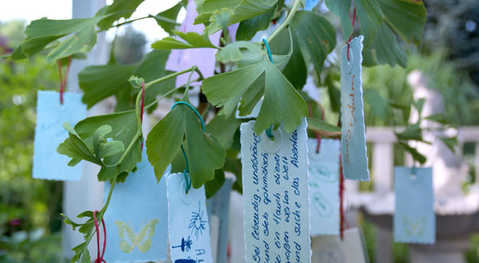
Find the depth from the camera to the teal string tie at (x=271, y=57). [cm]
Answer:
37.4 centimetres
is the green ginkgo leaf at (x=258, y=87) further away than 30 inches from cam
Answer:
nope
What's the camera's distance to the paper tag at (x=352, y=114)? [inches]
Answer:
16.3 inches
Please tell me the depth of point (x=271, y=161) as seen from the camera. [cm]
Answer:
40.2 centimetres
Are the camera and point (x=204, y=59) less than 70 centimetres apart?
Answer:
yep
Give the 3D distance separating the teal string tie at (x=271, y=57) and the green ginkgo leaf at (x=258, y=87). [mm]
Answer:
20 millimetres
